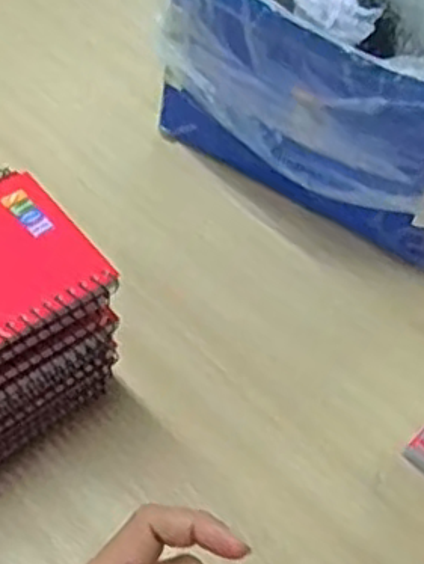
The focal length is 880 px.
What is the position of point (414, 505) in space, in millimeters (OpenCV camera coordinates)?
(107, 119, 472)

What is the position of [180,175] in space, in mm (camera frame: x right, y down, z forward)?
(-23, -75, 624)

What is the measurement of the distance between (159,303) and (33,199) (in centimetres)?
14.5

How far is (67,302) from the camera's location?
1.280ft

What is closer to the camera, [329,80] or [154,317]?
[329,80]

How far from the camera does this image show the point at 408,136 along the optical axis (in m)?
0.487

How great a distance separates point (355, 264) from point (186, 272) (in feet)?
0.389

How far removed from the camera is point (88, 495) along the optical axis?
45.6 centimetres

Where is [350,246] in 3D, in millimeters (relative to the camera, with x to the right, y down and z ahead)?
(95, -24, 618)

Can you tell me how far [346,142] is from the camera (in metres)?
0.505

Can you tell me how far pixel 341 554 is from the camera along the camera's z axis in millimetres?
450

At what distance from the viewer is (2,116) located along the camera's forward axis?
2.060 feet

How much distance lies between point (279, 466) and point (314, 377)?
0.233 feet

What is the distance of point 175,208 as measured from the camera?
604mm

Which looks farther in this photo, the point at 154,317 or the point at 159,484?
the point at 154,317

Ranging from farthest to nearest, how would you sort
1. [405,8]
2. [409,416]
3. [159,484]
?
[405,8]
[409,416]
[159,484]

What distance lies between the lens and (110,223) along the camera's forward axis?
1.887 feet

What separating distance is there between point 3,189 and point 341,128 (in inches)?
7.50

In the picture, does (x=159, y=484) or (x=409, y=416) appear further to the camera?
(x=409, y=416)

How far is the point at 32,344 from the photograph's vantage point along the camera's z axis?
1.272 ft

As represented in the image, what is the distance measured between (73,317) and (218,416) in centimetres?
13.6

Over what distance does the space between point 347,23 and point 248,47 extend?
5.76 inches

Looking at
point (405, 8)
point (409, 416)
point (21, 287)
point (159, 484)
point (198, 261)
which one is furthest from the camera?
point (405, 8)
